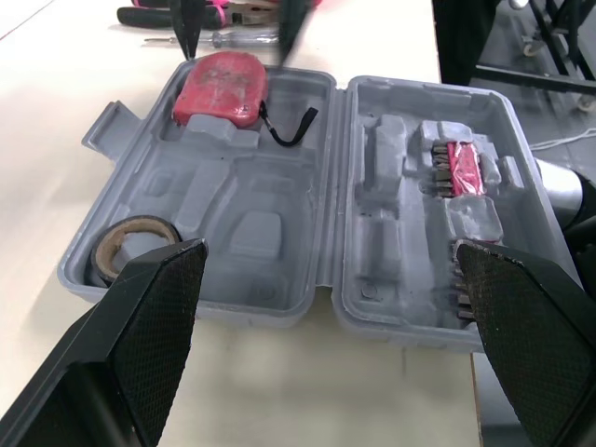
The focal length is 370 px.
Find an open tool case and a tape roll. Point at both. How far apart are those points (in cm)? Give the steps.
Open tool case: pixel (261, 223), depth ≈ 20.3 cm
Tape roll: pixel (126, 247), depth ≈ 18.5 cm
Difference across the image ≈ 6.7 cm
Depth difference = 20.3 - 18.5 = 1.8 cm
Straight-line distance = sqrt(difference across the image^2 + depth difference^2) = sqrt(6.7^2 + 1.8^2) = 6.9 cm
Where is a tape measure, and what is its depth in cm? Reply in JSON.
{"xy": [221, 86], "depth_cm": 25.3}
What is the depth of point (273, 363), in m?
0.163
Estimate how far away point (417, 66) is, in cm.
32.7
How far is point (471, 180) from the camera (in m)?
0.220
